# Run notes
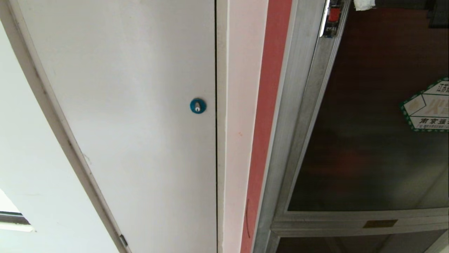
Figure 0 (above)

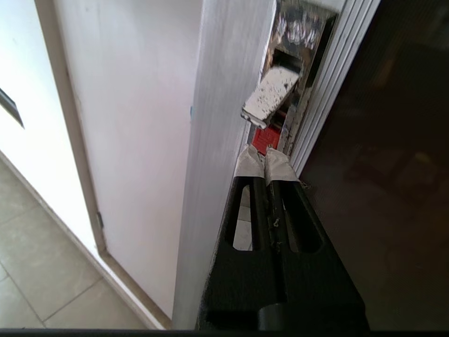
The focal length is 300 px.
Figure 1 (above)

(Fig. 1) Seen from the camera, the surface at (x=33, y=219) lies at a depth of one thousand four hundred eighty-nine millimetres.
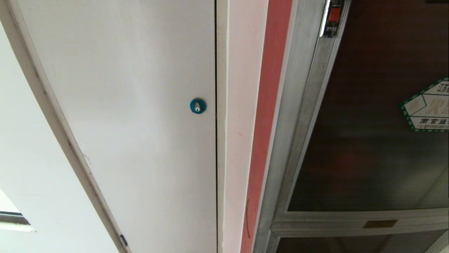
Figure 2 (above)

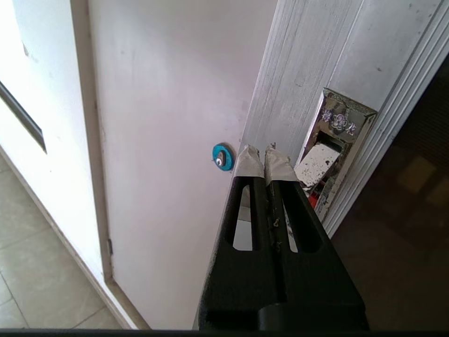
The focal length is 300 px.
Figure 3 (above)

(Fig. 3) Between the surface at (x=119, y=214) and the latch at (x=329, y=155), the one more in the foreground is the latch at (x=329, y=155).
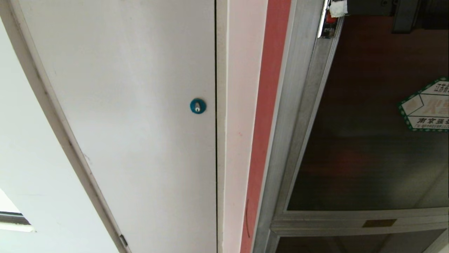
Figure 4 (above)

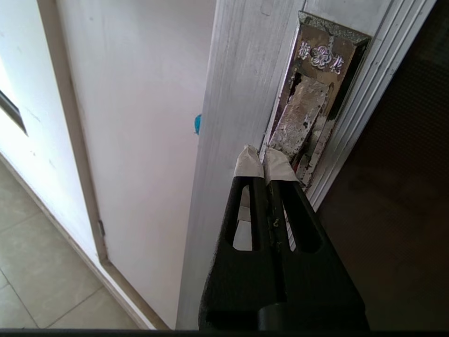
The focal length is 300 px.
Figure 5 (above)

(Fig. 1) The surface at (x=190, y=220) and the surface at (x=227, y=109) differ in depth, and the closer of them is the surface at (x=227, y=109).
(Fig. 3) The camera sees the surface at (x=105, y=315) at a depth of one thousand two hundred seventy-eight millimetres.
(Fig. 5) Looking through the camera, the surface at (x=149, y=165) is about seven hundred two millimetres away.
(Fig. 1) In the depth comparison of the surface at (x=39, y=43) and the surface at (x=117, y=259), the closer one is the surface at (x=39, y=43).
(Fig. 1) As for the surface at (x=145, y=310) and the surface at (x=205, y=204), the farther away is the surface at (x=145, y=310).
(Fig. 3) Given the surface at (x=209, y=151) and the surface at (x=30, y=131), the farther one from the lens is the surface at (x=30, y=131).
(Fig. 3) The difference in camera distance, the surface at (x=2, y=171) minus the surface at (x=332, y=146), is one thousand six hundred fifty-seven millimetres.
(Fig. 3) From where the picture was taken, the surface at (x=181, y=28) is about five hundred thirty-two millimetres away.
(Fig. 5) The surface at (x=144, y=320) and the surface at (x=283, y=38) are one thousand two hundred twelve millimetres apart.
